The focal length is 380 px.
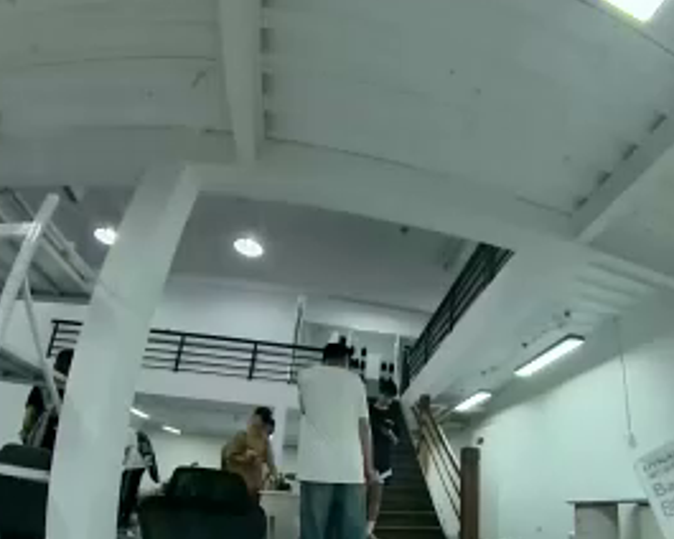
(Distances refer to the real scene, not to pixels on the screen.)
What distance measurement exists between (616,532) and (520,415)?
249.7 cm

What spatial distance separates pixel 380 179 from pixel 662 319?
8.619 ft

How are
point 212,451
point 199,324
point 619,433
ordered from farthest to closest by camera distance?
point 199,324
point 212,451
point 619,433

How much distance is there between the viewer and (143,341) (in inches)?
77.96

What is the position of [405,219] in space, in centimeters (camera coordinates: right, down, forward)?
(40.3, -30.9, 241.8)

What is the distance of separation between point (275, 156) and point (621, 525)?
3822mm

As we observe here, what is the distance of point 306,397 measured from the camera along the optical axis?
94.74 inches

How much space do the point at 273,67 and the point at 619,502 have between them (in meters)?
3.766

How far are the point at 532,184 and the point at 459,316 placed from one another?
2.873 metres

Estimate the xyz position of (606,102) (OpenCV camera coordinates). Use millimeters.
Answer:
(1246, -949, 1675)

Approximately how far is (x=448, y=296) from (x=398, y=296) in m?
2.547

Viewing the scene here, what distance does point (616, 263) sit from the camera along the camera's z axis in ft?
7.442

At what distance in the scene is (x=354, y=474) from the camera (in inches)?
83.15

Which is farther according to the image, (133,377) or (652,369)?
(652,369)

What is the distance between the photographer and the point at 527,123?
194.0cm

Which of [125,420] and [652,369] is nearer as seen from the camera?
[125,420]

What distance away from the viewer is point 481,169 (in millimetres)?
2281

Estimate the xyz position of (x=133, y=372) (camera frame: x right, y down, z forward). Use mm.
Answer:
(-1003, 432, 1878)

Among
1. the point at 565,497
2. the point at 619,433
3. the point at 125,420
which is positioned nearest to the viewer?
the point at 125,420

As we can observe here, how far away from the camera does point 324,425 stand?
7.442ft

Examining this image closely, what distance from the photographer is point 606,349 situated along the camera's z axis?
10.403ft

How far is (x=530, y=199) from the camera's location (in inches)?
92.63

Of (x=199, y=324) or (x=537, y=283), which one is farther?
(x=199, y=324)
